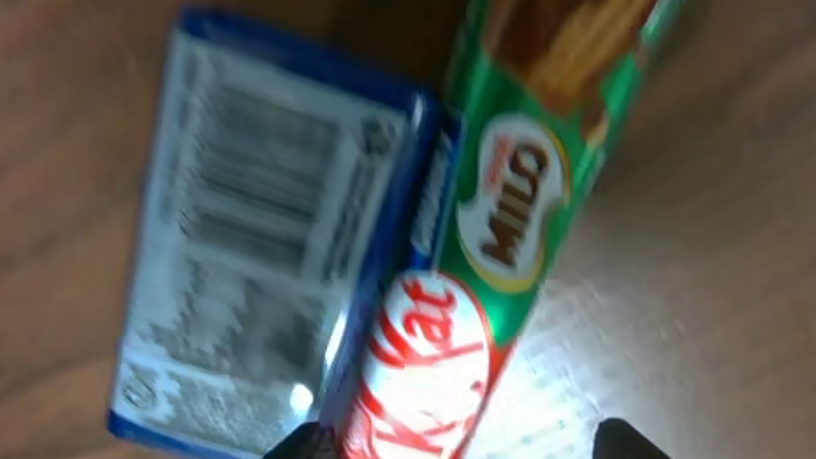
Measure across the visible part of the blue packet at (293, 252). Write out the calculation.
Physical size ≈ 4.1 cm
Opposite edges: (139, 225), (394, 271)
Apparent size = √((394 − 139)² + (271 − 225)²) = 259 px
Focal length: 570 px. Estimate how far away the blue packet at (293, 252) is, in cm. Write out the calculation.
Distance from the camera = focal length × physical size / apparent size = 570 × 4.1 / 259 = 9.0 cm
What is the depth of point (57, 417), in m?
0.13
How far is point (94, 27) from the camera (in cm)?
9.9
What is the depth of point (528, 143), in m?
0.09
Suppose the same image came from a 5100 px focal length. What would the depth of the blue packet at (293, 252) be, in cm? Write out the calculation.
Distance from the camera = focal length × physical size / apparent size = 5100 × 4.1 / 259 = 80.7 cm
